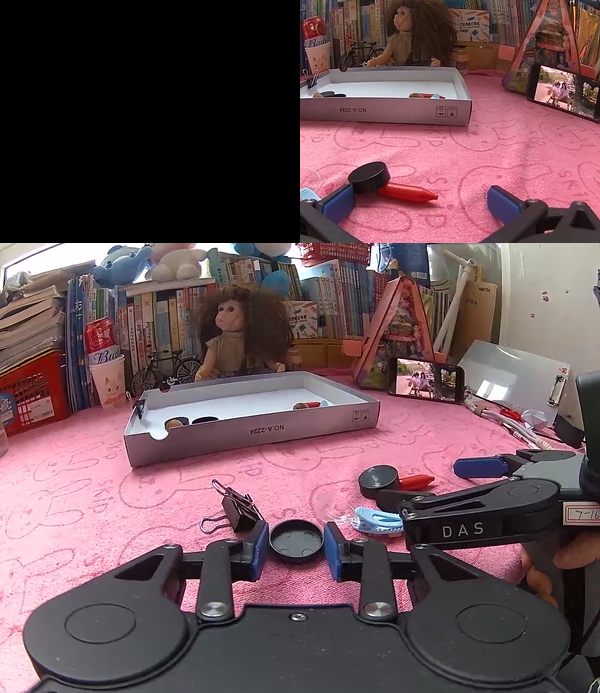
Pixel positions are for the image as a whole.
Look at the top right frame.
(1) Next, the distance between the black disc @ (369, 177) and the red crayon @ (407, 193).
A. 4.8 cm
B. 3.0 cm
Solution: B
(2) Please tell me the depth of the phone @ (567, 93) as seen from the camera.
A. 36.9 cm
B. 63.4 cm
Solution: A
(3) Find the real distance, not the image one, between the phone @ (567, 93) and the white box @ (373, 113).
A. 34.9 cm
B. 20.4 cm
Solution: A
